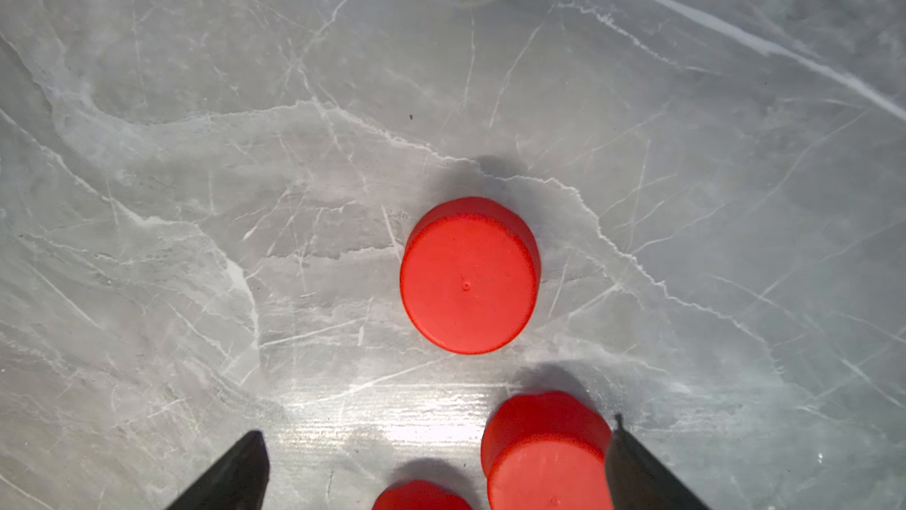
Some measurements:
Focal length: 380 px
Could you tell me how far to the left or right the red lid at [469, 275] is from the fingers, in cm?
right: 1.4cm

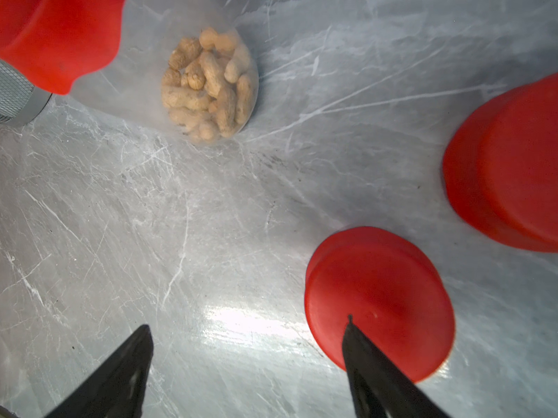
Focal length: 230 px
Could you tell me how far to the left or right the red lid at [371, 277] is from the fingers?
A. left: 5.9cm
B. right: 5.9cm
B

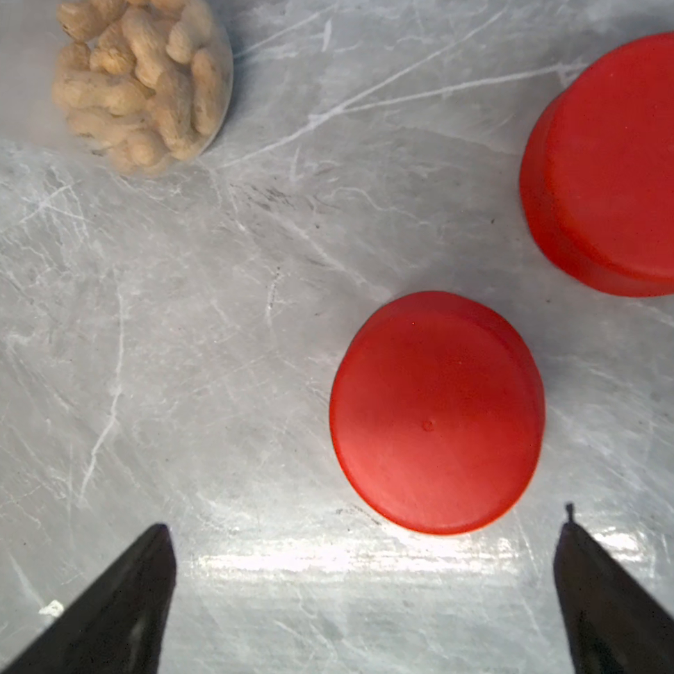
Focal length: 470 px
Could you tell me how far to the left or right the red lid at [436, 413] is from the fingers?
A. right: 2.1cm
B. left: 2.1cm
A

